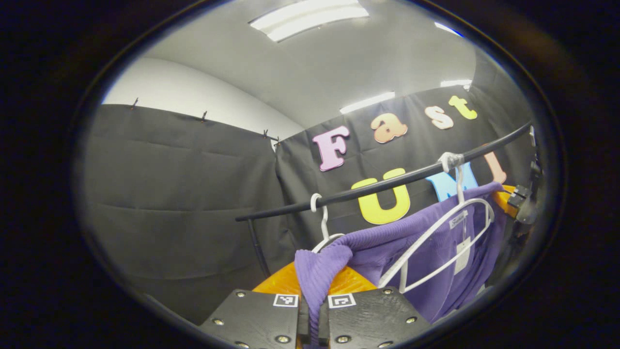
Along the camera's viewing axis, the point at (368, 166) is 0.90m out.
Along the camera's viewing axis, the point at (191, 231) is 0.52m out.
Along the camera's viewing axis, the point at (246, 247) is 0.70m out.
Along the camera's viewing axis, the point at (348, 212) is 0.85m out.
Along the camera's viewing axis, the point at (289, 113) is 2.53m out.
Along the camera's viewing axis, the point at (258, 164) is 1.09m out.
